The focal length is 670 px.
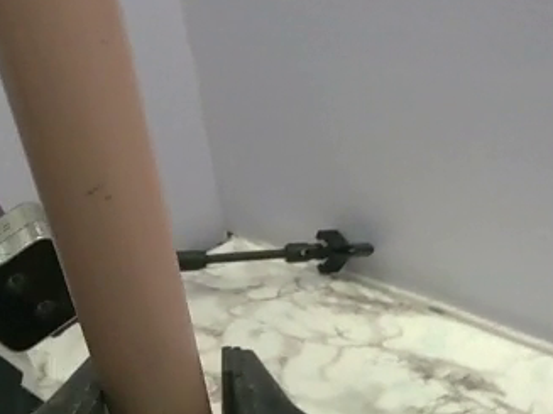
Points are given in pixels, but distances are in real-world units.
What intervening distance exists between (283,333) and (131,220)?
0.615 m

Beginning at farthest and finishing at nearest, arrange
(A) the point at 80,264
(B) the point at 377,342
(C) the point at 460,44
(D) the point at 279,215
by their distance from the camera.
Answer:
(D) the point at 279,215, (B) the point at 377,342, (C) the point at 460,44, (A) the point at 80,264

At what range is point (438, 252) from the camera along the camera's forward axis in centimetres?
70.5

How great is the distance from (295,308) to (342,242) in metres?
0.098

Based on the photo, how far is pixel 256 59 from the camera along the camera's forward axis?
794mm

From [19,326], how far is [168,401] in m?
0.140

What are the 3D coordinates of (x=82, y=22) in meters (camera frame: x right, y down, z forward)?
(-0.025, -0.024, 0.085)

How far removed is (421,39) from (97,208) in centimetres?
57.9

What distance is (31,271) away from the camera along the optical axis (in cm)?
21.9

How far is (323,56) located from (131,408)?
643mm

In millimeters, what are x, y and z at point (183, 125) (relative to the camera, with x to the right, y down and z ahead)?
(-124, -106, 886)

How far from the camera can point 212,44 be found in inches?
33.09

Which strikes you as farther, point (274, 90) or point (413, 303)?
point (274, 90)

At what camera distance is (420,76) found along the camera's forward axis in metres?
0.647

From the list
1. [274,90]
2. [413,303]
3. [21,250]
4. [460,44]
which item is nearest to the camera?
[21,250]

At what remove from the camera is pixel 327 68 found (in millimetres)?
723

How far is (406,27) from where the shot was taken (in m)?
0.640

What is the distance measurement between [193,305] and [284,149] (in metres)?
0.217

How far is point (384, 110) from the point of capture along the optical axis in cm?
69.0

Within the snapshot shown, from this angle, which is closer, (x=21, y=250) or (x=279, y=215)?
(x=21, y=250)

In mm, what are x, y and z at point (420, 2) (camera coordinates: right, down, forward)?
(125, -178, 621)

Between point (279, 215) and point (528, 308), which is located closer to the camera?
point (528, 308)

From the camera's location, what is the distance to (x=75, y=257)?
0.099 m
